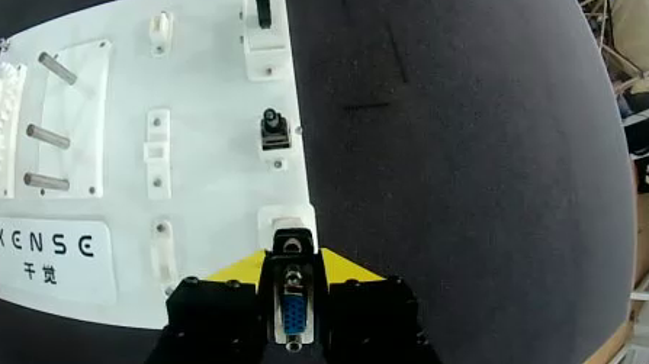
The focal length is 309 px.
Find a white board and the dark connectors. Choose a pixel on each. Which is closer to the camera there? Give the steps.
White board: at (209, 94), depth ≈ 19.6 cm
Dark connectors: at (273, 130), depth ≈ 17.4 cm
Depths: 17.4 < 19.6
Closer: dark connectors
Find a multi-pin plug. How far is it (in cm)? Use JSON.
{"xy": [292, 317], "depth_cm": 9.7}
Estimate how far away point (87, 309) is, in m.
0.15
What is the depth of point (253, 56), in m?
0.19
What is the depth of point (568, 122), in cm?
23.8
